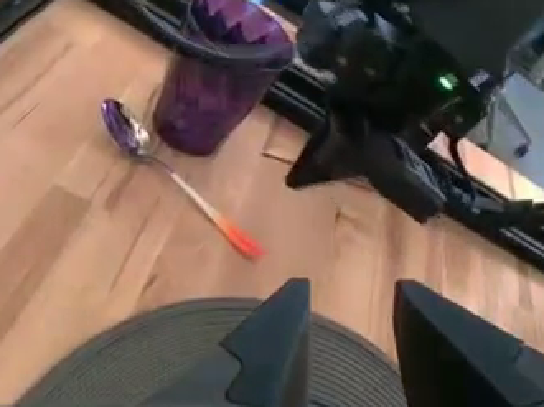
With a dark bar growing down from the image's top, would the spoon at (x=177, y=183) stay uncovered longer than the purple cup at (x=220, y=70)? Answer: yes
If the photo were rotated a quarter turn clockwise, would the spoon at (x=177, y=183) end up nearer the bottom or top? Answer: top
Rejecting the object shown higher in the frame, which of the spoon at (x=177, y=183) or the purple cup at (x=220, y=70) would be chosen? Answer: the spoon
